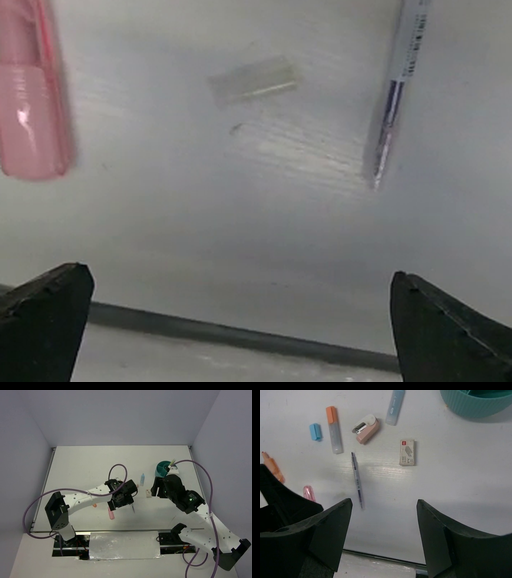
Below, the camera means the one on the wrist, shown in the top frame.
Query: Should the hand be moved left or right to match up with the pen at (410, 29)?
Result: right
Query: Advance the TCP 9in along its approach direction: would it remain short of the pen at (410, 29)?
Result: no
